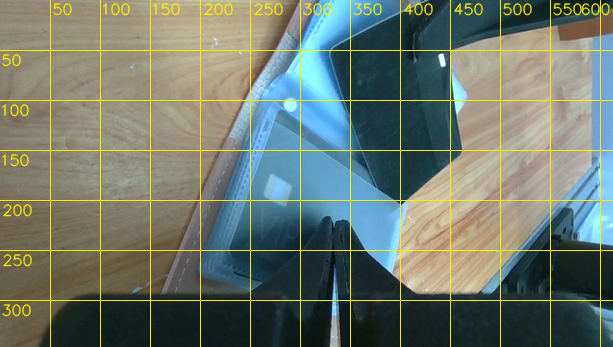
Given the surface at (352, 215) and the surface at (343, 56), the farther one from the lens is the surface at (352, 215).
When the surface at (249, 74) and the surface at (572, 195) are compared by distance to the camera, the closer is the surface at (249, 74).
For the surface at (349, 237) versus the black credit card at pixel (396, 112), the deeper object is the black credit card at pixel (396, 112).
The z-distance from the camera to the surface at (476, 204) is 27.6 centimeters.
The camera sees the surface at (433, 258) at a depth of 23.6 centimeters.
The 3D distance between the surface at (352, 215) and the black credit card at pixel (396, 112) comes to 4.7 centimeters.
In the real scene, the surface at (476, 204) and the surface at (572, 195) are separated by 30.7 centimeters, point to point.
